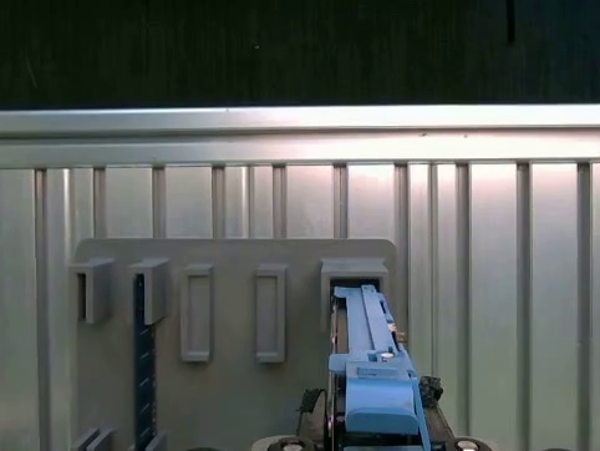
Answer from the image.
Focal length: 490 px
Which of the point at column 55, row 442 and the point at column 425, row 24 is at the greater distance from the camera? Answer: the point at column 425, row 24
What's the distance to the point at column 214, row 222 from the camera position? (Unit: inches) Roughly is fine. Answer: 13 inches
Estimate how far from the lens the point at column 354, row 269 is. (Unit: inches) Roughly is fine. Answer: 11 inches
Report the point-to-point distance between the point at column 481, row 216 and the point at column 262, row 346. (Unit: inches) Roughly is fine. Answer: 6 inches
